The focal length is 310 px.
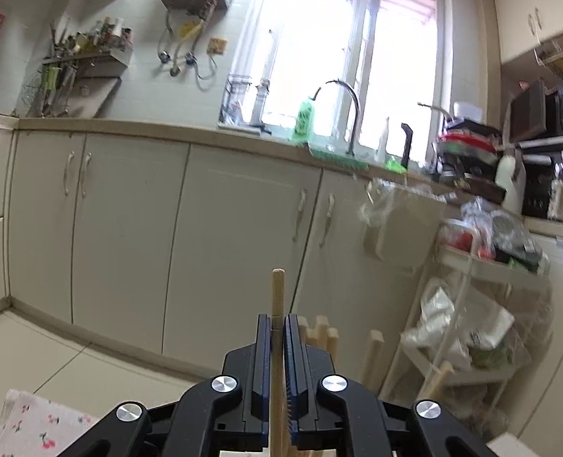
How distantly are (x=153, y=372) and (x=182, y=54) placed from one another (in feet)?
4.606

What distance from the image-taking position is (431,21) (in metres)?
1.400

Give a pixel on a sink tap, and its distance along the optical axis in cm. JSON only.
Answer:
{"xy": [357, 110], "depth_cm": 120.4}

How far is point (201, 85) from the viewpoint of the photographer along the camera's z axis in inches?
51.75

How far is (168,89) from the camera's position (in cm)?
130.9

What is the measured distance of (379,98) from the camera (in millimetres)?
1440

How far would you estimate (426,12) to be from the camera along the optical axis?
1397 millimetres

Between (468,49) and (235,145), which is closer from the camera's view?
(235,145)

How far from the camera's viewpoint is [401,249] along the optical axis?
2.358 feet

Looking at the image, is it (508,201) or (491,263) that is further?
(508,201)

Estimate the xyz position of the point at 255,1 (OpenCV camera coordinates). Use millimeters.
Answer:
(-128, -1212, 1299)

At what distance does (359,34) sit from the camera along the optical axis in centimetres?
140.4

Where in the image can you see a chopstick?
(277, 300)

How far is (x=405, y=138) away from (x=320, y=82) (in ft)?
1.792

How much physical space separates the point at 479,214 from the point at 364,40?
1227mm

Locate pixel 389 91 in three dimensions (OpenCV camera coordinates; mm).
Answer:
(573, -728, 1436)

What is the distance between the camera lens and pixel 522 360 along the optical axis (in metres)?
0.561

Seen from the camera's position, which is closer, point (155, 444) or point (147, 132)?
point (155, 444)

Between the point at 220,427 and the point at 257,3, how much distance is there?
1.788m
